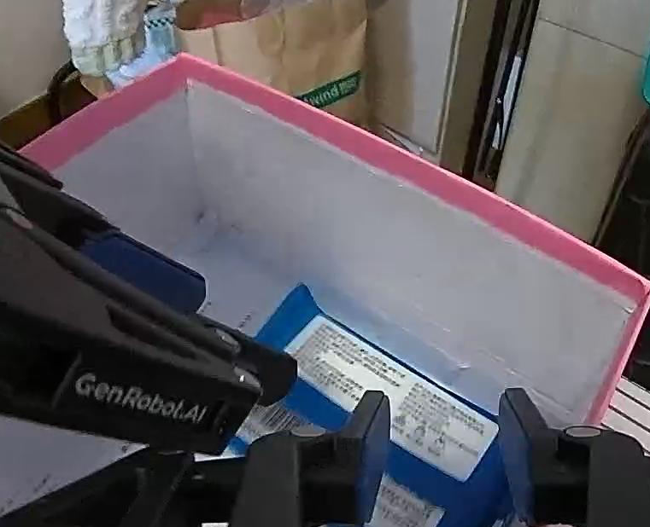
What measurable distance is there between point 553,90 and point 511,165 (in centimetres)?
17.3

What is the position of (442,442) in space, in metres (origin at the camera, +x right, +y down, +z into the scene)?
(0.044, 0.070, 0.240)

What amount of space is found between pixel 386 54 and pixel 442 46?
0.425 feet

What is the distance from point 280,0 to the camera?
3.157 feet

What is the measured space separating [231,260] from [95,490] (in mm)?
229

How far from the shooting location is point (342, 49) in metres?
1.03

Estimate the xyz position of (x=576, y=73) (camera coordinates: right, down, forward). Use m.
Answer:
(0.367, -0.287, 0.869)

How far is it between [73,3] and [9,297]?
0.83 m

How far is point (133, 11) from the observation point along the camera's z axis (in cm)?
81.3

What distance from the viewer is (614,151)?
912 millimetres

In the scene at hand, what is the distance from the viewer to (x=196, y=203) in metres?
0.31

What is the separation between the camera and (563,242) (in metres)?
0.19

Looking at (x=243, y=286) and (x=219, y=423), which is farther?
(x=243, y=286)

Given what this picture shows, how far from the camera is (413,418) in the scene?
247 millimetres

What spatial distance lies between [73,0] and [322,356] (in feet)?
2.40

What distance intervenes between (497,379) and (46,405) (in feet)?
0.63

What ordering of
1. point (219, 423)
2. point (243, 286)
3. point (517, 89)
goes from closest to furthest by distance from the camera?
point (219, 423) < point (243, 286) < point (517, 89)

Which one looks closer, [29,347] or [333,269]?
[29,347]

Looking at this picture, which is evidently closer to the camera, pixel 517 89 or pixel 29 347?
pixel 29 347

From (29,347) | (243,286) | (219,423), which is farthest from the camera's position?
(243,286)

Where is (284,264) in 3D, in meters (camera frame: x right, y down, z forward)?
(-0.018, 0.001, 0.291)

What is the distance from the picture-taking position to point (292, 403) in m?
0.25

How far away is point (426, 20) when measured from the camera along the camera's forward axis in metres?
1.10
